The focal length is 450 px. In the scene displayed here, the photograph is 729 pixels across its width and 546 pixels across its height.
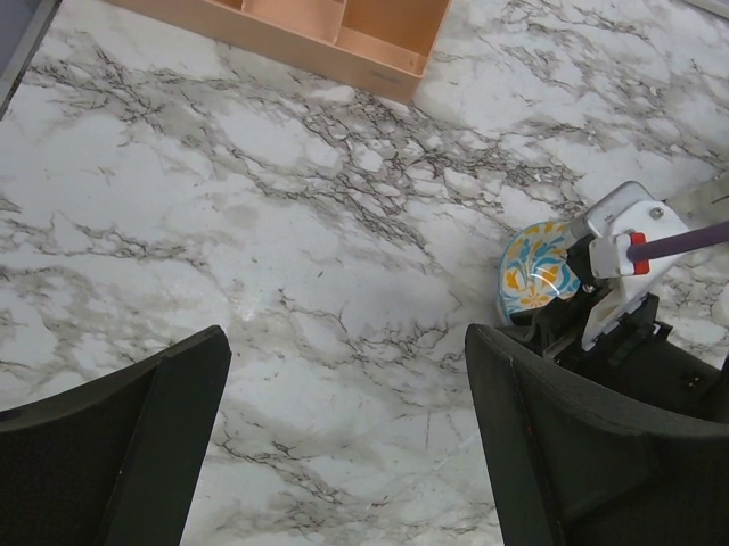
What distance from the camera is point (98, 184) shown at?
1.159 feet

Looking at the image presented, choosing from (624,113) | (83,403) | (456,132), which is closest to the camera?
(83,403)

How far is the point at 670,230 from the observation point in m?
0.211

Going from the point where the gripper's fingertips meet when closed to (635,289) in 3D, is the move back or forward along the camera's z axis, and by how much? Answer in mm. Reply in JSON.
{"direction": "forward", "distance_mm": 59}

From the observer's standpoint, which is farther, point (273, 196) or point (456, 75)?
point (456, 75)

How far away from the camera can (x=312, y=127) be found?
405 mm

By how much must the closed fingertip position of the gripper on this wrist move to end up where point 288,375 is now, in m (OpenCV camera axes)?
(-0.056, 0.058, 0.205)

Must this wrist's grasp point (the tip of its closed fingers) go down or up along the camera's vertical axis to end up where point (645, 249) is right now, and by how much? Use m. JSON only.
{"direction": "up", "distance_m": 0.031}

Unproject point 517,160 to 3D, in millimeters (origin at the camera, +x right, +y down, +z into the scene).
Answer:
(149, -118, 446)

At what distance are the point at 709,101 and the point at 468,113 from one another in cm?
31.7

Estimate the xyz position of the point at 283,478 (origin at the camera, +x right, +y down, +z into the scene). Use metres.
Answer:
(-0.065, 0.151, 0.337)

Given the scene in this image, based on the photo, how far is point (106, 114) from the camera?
0.367 m

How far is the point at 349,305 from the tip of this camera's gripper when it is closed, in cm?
22.8

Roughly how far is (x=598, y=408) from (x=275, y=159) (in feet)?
1.179

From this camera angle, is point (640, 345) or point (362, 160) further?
point (362, 160)

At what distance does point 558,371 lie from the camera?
101 mm

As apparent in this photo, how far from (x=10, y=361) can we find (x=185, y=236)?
14.9cm

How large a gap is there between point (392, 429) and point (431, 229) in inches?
7.01

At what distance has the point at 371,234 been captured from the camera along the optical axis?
0.395 metres

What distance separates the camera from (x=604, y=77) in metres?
0.496

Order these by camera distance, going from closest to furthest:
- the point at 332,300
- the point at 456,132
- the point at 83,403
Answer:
the point at 83,403, the point at 332,300, the point at 456,132

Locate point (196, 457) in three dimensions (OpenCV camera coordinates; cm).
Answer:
(-4.7, 4.9, 12.1)

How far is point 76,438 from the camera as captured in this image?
0.236 feet

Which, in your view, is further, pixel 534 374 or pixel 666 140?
pixel 666 140

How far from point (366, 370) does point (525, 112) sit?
31.3 cm

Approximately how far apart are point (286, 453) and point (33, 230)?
0.844ft

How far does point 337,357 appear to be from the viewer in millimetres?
365
